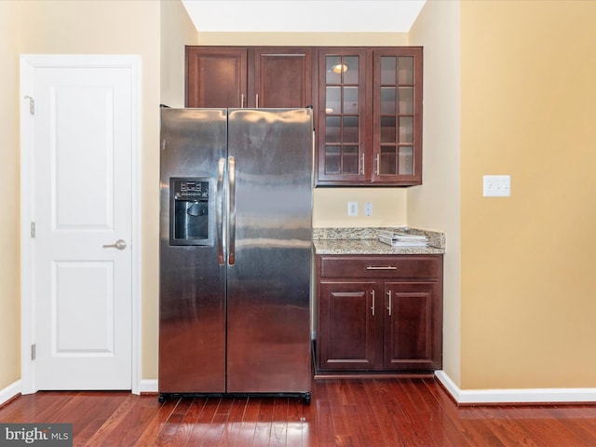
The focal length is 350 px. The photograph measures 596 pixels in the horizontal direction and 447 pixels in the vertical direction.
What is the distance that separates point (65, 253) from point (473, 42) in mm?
2805

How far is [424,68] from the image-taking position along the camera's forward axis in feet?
8.93

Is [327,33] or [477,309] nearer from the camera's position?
[477,309]

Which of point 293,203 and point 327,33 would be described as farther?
point 327,33

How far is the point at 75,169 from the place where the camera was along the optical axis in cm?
221

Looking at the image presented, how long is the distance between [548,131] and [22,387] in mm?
3558

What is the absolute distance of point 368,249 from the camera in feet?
8.07

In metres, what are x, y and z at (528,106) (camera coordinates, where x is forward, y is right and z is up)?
(2.10, 1.37, 0.70)

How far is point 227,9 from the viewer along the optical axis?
2717 millimetres

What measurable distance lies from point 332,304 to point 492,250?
41.3 inches

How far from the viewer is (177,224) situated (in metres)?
2.09

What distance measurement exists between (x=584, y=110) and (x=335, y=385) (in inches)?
90.1

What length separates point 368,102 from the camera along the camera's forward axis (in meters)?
2.76

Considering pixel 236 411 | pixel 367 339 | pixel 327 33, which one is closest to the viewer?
pixel 236 411

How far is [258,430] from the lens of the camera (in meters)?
1.85

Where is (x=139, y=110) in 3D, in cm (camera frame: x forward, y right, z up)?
(219, -99, 70)

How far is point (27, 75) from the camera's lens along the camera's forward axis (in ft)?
7.14

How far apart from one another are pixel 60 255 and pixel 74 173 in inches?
20.6

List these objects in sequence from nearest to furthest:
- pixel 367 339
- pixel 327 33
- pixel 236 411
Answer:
1. pixel 236 411
2. pixel 367 339
3. pixel 327 33

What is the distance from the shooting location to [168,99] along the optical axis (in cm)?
236

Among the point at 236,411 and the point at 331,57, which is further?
the point at 331,57

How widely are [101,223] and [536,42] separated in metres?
2.87

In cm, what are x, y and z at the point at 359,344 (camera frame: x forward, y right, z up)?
(240, 42, -82)
